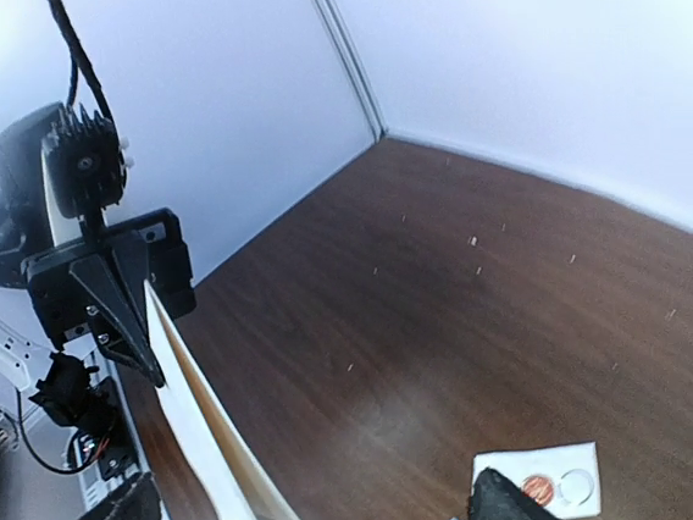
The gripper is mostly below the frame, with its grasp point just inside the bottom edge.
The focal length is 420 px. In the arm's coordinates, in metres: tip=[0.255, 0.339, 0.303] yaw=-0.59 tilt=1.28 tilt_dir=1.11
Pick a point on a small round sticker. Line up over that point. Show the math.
Small round sticker: pixel (539, 483)
Going straight down, the gripper lands: below the picture
Gap right in the picture ≈ 0.089 m
Gap up in the picture ≈ 0.067 m
Picture right, in the arm's axes = (cos(yaw), sin(yaw)) = (cos(-0.59), sin(-0.59)) = (0.831, -0.556)
Picture up, in the arm's axes = (-sin(yaw), cos(yaw)) = (0.556, 0.831)
Move = gap right × picture right + gap up × picture up = 0.089 × (0.831, -0.556) + 0.067 × (0.556, 0.831) = (0.111, 0.006) m
Target = tip + move = (0.255, 0.339) + (0.111, 0.006) = (0.366, 0.345) m
Distance to move = √(0.111² + 0.006²) = 0.111 m
Already lined up (within 0.02 m)? 0.111 ≥ 0.02, so no
